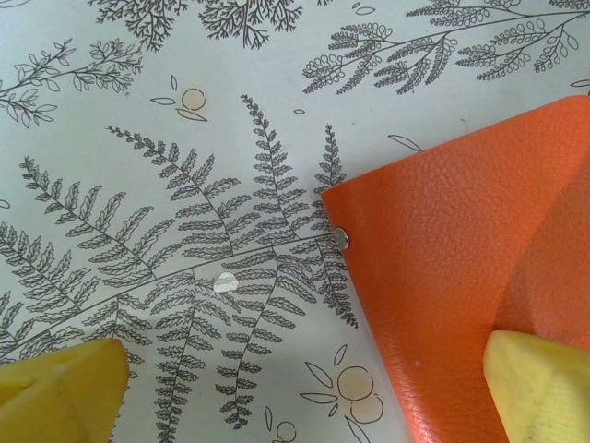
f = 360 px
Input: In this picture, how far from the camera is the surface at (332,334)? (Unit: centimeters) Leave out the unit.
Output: 10.7
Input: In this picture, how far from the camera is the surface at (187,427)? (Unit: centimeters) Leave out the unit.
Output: 10.6
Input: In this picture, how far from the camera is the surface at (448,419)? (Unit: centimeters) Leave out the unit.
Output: 9.4
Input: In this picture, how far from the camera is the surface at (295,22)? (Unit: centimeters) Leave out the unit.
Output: 11.5
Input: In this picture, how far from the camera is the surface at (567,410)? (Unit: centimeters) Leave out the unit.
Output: 6.6
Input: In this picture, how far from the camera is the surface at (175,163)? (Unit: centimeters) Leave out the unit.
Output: 11.2
